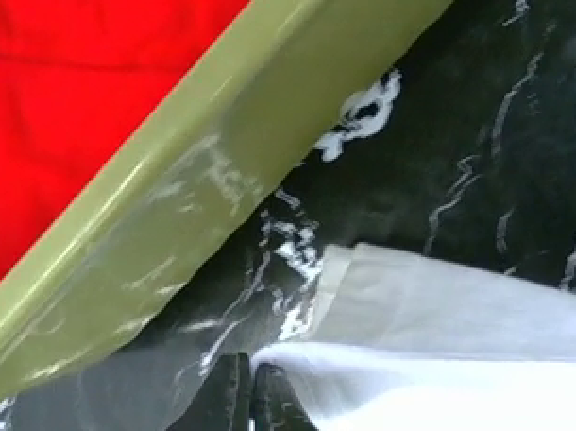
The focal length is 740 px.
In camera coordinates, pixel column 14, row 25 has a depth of 284mm.
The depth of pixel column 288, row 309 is 303mm.
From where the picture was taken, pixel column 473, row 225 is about 286mm away.
